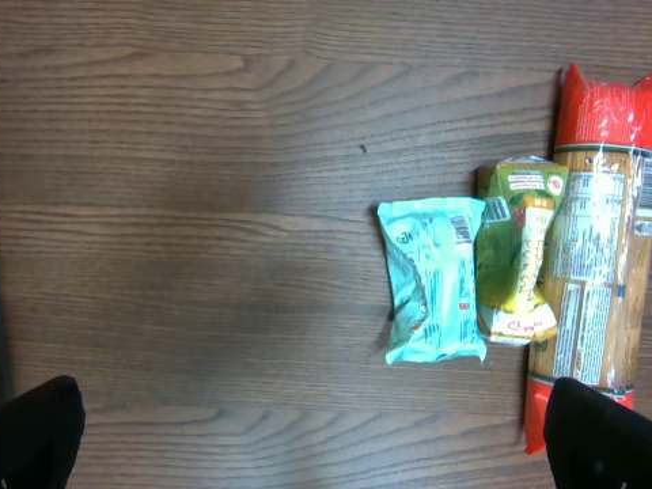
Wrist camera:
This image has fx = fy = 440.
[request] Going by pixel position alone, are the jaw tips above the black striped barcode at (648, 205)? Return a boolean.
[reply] False
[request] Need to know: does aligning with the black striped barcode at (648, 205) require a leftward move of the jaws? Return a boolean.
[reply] False
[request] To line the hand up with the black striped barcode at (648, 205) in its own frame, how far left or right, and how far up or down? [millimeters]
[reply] Right 255 mm and down 44 mm
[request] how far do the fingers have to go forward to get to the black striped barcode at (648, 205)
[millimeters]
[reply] ~236 mm
